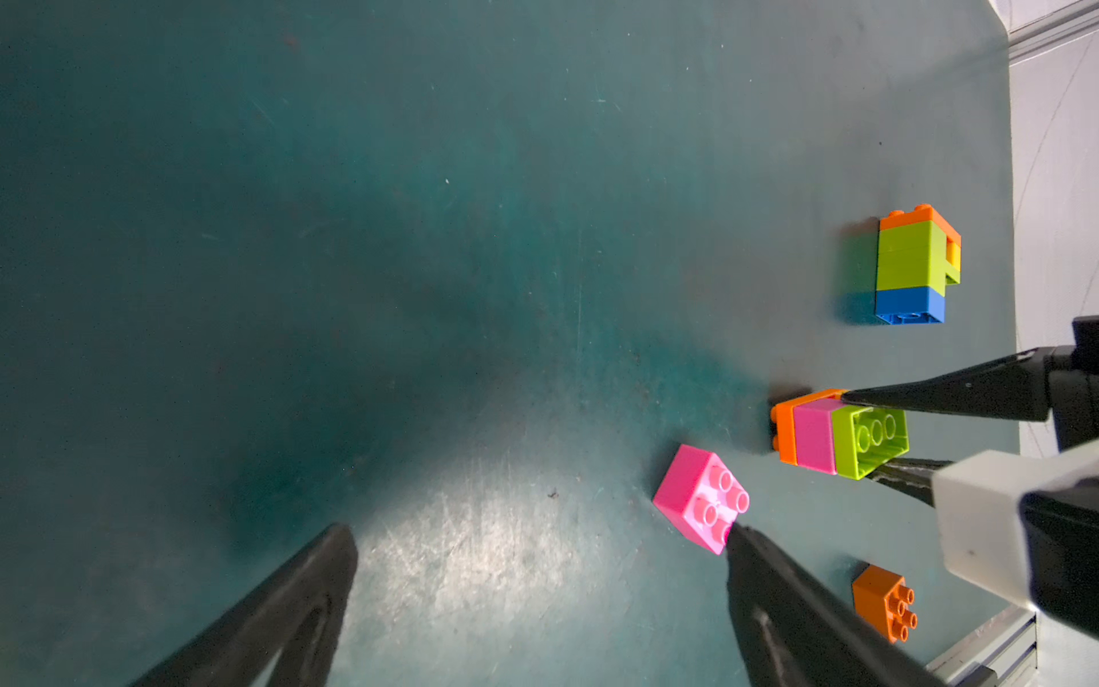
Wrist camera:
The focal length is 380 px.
[request] Say the depth of the small magenta brick seen at 700,499.
[reply] around 0.167 meters
[request] need width of the lime-and-blue build seen at 917,237
[reply] around 0.061 meters
